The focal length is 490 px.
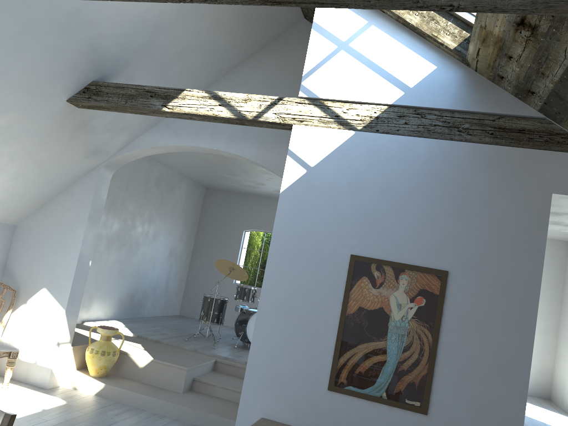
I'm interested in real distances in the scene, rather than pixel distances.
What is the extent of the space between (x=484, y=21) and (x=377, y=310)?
7.05 ft

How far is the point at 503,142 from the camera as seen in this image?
3736 millimetres

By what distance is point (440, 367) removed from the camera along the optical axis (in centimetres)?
357

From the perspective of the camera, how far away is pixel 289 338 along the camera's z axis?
388 cm

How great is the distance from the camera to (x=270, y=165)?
553 cm

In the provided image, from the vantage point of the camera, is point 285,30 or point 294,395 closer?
point 294,395

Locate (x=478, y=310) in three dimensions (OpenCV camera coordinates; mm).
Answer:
(1415, 710, 3569)

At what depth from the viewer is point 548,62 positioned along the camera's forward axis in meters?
3.09

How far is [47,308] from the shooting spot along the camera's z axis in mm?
5949

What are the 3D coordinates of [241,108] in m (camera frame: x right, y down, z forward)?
(-0.38, -0.92, 4.34)

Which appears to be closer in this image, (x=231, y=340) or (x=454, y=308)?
(x=454, y=308)

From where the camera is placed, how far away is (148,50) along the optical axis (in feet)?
15.9

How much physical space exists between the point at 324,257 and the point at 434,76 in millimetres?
1691

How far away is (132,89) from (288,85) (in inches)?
71.0

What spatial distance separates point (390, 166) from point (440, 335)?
134cm

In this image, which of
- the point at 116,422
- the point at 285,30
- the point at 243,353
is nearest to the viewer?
the point at 116,422

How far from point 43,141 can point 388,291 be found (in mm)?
3866

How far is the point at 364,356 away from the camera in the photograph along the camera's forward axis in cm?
371

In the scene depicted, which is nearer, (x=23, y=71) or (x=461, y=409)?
(x=461, y=409)

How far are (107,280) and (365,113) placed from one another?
594 cm

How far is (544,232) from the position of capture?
3545mm

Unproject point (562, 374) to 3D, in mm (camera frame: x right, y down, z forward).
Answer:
(4786, 2767, 8446)

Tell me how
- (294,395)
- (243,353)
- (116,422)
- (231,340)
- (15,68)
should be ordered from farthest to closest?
(231,340) > (243,353) > (116,422) > (15,68) > (294,395)
